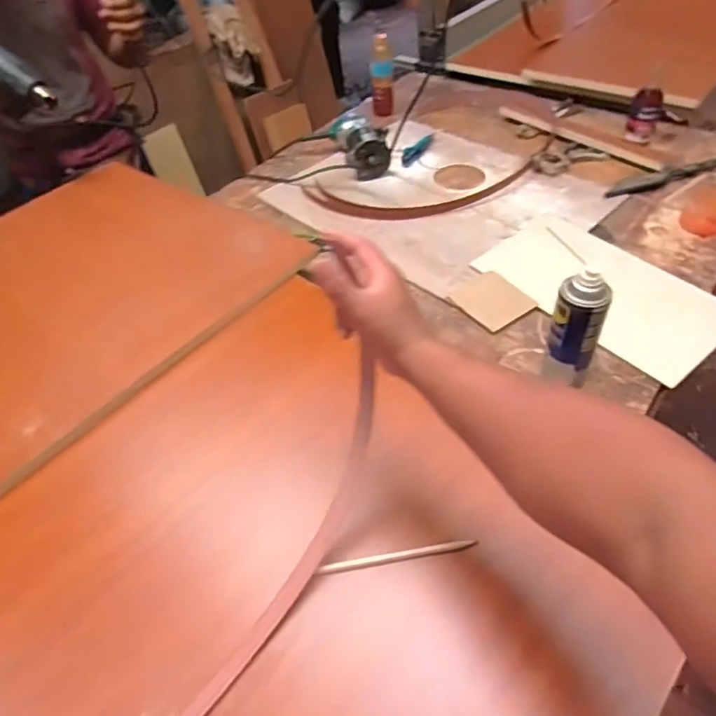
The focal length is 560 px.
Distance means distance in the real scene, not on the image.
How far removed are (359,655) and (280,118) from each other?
2.162 m

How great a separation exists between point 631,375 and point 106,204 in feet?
3.240

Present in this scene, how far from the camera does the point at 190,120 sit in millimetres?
2224

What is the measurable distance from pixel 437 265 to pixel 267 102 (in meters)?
1.570

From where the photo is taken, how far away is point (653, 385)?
772 millimetres

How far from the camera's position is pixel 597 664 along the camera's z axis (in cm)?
51.0

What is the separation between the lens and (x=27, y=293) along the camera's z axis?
0.892 m

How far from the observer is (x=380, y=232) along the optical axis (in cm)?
110.1

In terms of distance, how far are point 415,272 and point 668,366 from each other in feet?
1.502

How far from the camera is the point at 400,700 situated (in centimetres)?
51.5

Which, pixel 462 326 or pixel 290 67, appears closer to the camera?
pixel 462 326

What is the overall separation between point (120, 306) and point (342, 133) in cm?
67.9

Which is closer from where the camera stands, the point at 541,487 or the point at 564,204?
the point at 541,487

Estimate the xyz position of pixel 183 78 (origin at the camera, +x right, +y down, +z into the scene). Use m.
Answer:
(-0.660, -1.057, 2.099)

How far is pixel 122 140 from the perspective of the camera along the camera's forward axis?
4.701 feet

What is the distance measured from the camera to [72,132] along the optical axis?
52.59 inches

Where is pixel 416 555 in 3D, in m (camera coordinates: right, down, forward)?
(0.062, 0.210, 0.591)

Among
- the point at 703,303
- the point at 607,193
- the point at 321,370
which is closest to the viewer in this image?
the point at 321,370

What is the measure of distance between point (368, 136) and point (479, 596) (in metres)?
0.973

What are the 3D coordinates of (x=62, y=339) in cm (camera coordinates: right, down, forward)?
(-42.4, -2.7, 79.9)

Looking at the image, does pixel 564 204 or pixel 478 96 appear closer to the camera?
pixel 564 204

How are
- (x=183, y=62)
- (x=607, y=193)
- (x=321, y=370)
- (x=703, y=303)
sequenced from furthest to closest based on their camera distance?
1. (x=183, y=62)
2. (x=607, y=193)
3. (x=703, y=303)
4. (x=321, y=370)

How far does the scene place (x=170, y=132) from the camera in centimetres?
205.6
